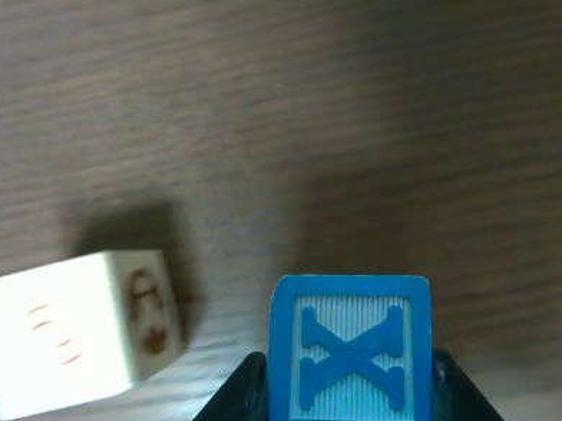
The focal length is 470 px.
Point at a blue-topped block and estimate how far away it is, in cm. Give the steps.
Pixel: (350, 320)
Opposite edges: (268, 356), (430, 356)
Span in pixels = 430 − 268 = 162 px
Real span ≈ 3.0 cm
Distance from the camera = focal length × real span / span in pixels = 470 × 3.0 / 162 = 8.7 cm
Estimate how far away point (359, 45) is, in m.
0.129
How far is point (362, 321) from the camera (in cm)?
8.7
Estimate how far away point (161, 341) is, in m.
0.117
